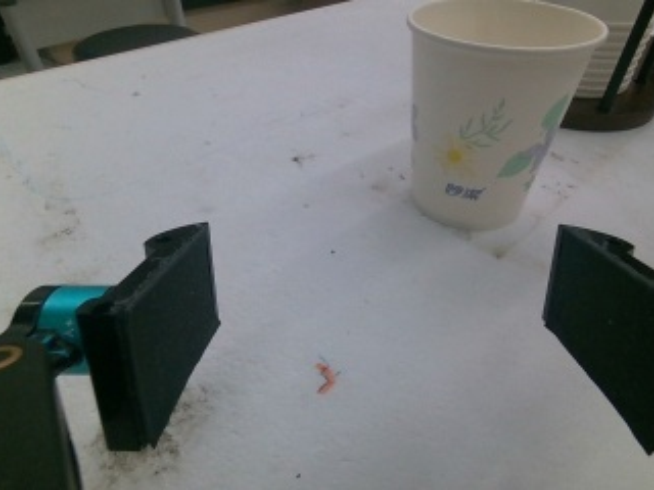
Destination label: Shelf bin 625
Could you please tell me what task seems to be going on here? A gripper with open jaws seems to be approaching a paper cup on a table, possibly to pick it up.
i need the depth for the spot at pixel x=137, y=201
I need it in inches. 8.7 in.
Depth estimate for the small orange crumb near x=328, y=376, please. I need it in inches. It's roughly 5.6 in from the lens.
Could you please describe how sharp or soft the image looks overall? Slightly soft and grainy
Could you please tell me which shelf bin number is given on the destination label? The destination label gives shelf bin 625.
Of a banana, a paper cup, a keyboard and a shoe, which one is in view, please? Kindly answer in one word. Cup
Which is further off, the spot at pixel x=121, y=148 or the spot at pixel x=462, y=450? The spot at pixel x=121, y=148 is more distant.
